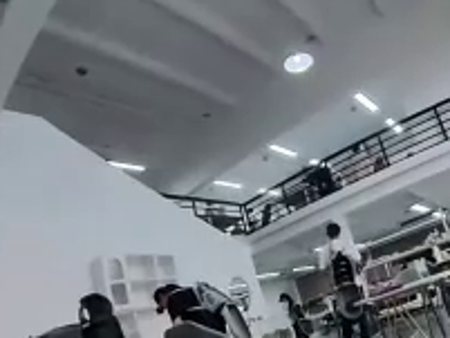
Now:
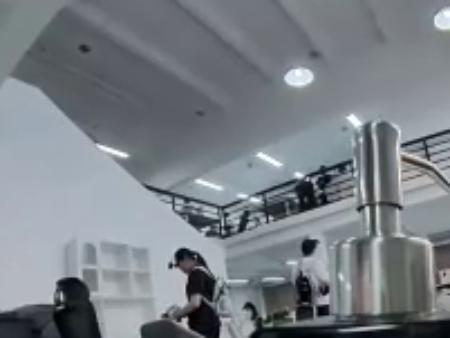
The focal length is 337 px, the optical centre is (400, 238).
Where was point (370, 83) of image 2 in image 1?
[372, 59]
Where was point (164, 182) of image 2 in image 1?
[182, 188]
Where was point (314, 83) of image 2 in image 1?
[315, 67]
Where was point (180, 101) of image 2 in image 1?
[185, 107]
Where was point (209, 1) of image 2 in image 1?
[195, 1]
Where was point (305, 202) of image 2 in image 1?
[323, 188]
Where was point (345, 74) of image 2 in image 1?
[346, 53]
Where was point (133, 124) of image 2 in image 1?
[141, 136]
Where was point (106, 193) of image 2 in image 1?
[124, 208]
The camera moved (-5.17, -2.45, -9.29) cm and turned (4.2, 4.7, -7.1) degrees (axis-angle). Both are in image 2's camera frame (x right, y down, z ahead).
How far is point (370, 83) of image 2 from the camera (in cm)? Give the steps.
Same point in image 1: (372, 59)
Lens distortion: too large to triangulate
Depth by eye ≈ 683.2 cm
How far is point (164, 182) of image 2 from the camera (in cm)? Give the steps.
Same point in image 1: (182, 188)
Lens distortion: too large to triangulate
Depth by eye ≈ 788.0 cm
